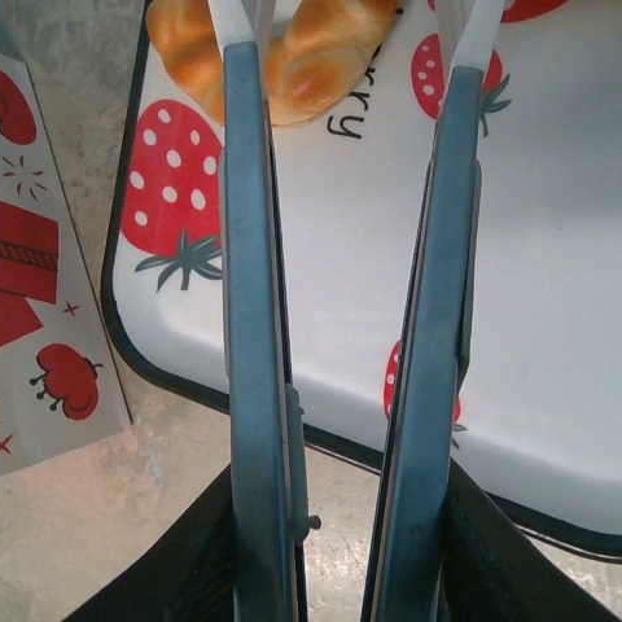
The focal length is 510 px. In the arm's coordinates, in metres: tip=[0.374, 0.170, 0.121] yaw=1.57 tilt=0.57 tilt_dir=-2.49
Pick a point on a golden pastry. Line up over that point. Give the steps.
Golden pastry: pixel (309, 58)
Where the gripper would land: (447, 380)
Error right in the image: about -0.046 m
Error up in the image: about 0.121 m
Image right, in the arm's axes = (cos(yaw), sin(yaw)) = (cos(1.57), sin(1.57)) = (0.001, 1.000)
Image up, in the arm's axes = (-sin(yaw), cos(yaw)) = (-1.000, 0.001)
Move = error right * image right + error up * image up = -0.046 * (0.001, 1.000) + 0.121 * (-1.000, 0.001) = (-0.121, -0.046) m
New position = tip + move = (0.374, 0.170) + (-0.121, -0.046) = (0.253, 0.124) m
Length of the move = sqrt((-0.121)^2 + (-0.046)^2) = 0.129 m
Already lined up (within 0.02 m)? 0.129 >= 0.02, so no
